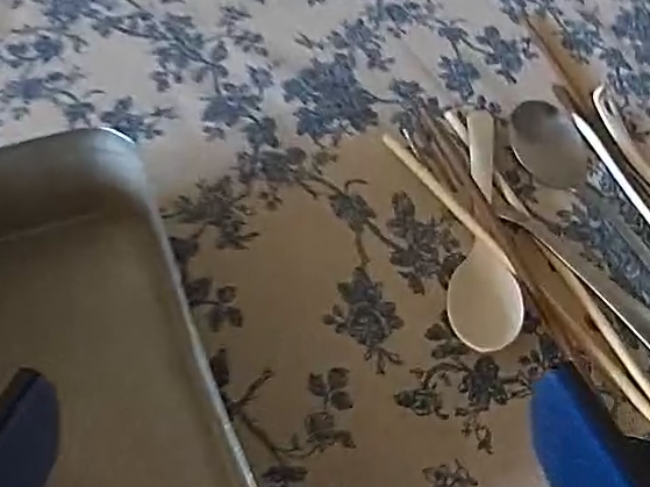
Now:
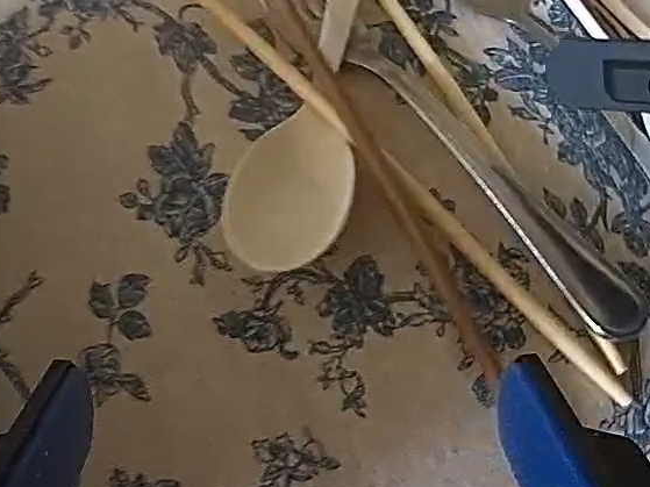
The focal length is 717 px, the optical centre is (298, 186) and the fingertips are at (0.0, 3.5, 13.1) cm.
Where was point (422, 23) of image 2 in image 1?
[515, 193]
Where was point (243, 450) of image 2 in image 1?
[417, 475]
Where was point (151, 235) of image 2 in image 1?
[347, 342]
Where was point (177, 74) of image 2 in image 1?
[350, 233]
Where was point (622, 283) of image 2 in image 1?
out of view
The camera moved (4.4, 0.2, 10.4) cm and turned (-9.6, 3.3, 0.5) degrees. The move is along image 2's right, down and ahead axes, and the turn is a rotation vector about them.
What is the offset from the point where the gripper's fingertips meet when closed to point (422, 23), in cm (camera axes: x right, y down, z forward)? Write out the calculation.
In image 1: (515, 193)
Lens distortion: too large to triangulate
Estimated depth ≈ 24.2 cm
Right of the camera ≈ 4.3 cm
Down from the camera ≈ -5.7 cm
From the fingertips = (right, down, depth) − fingertips = (4.3, -5.7, 24.2) − (0.0, 3.5, 13.1) = (4.3, -9.2, 11.1) cm
Between the fingers? no
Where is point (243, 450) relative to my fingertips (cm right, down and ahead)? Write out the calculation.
In image 1: (417, 475)
Lens distortion: too large to triangulate
Estimated depth ≈ 16.2 cm
Right of the camera ≈ -1.3 cm
Down from the camera ≈ 6.3 cm
From the fingertips = (right, down, depth) − fingertips = (-1.3, 6.3, 16.2) − (0.0, 3.5, 13.1) = (-1.3, 2.8, 3.1) cm
Between the fingers? no
